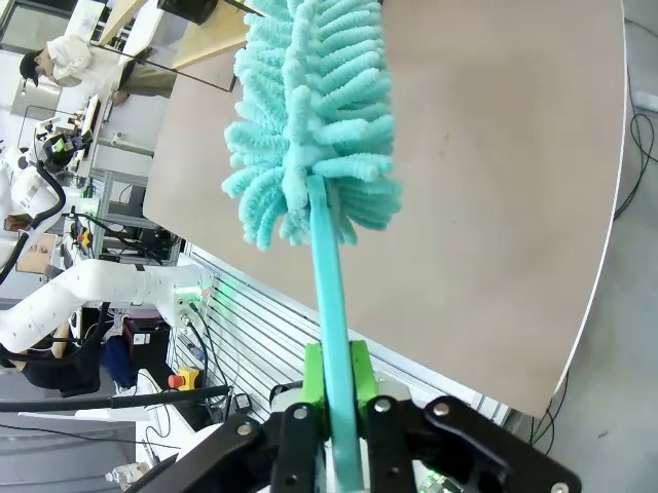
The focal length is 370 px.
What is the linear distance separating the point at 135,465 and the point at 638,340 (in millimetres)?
1781

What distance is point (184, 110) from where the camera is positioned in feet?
3.166

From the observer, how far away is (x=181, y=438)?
916 millimetres

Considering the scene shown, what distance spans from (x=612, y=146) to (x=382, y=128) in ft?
1.042

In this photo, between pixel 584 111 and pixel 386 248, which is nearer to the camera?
pixel 584 111

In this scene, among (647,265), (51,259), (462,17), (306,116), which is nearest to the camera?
(306,116)

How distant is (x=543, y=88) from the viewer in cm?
35.1

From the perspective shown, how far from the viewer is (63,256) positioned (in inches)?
103.96

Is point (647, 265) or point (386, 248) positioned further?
point (647, 265)

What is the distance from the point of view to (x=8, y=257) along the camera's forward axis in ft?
2.362

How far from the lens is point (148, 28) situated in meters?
1.476

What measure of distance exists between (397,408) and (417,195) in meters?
0.382

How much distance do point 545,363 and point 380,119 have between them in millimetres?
323

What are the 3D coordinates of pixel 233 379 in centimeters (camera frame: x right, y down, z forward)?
(-25.4, 33.5, 92.3)

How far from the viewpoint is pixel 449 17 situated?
17.24 inches

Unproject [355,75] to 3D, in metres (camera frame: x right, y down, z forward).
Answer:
(0.011, -0.079, 0.151)

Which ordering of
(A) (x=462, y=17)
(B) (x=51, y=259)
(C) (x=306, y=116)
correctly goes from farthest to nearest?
(B) (x=51, y=259), (A) (x=462, y=17), (C) (x=306, y=116)

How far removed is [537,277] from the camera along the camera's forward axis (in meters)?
0.349

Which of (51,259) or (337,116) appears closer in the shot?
(337,116)

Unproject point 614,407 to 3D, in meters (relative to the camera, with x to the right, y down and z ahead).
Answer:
(0.905, 0.489, 0.855)

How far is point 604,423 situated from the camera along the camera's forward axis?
0.866 meters

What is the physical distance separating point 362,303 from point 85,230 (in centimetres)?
234.4

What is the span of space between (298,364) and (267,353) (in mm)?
105
